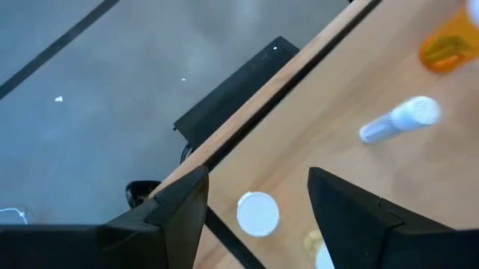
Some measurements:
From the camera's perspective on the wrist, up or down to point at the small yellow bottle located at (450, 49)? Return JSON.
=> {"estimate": "up"}
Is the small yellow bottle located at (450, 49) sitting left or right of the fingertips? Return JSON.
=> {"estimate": "right"}
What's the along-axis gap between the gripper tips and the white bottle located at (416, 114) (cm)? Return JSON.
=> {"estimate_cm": 4.4}
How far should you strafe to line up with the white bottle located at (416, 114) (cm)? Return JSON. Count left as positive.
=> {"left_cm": -9.5}
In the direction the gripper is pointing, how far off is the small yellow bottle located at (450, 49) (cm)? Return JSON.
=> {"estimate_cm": 12.0}
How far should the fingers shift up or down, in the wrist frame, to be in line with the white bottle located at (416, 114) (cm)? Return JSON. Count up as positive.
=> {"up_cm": 1.8}
